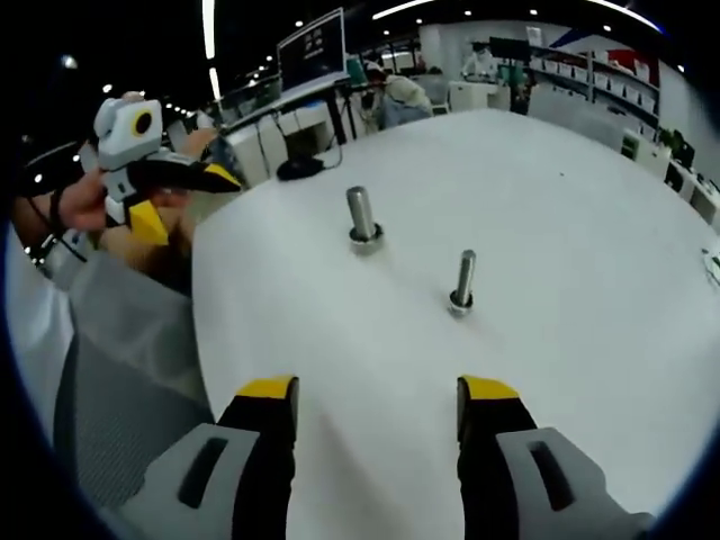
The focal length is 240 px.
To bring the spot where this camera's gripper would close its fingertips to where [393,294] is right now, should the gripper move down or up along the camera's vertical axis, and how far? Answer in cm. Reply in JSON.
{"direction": "up", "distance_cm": 4.5}

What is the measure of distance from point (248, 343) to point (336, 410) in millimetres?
110

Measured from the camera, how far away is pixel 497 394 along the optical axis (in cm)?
7.5

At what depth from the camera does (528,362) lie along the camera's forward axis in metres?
0.137

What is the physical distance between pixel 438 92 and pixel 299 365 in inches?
121.98

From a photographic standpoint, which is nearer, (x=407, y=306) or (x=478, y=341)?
(x=478, y=341)

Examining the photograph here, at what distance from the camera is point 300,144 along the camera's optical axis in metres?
2.123

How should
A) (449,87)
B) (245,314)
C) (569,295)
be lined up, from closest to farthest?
(569,295) < (245,314) < (449,87)

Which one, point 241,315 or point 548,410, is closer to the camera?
point 548,410

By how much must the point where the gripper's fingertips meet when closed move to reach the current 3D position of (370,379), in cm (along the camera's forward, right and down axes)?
(3.3, -0.3, 1.3)

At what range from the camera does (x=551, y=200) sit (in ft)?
0.845

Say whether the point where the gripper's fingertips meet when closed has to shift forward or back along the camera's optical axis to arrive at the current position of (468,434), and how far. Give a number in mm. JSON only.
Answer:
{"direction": "back", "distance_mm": 62}

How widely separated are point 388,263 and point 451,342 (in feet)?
0.332

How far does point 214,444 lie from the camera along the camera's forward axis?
0.049m

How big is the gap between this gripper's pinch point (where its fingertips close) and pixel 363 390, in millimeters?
35

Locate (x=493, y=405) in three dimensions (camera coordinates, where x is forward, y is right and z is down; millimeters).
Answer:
(68, 45, 47)

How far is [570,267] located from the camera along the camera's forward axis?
180mm

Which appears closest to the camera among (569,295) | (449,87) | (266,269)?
(569,295)

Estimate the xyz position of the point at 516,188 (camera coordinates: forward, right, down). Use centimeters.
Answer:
(28.9, 21.9, -12.9)

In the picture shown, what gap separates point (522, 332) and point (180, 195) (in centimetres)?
38.0

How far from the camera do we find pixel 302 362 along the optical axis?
177 millimetres

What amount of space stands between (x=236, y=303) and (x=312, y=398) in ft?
0.488

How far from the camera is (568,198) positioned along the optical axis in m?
0.256

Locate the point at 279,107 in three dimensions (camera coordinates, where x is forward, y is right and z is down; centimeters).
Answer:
(41.1, -20.0, -37.5)

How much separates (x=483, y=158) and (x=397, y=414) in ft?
1.450

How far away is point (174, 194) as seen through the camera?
205 millimetres

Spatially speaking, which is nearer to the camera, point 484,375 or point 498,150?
point 484,375
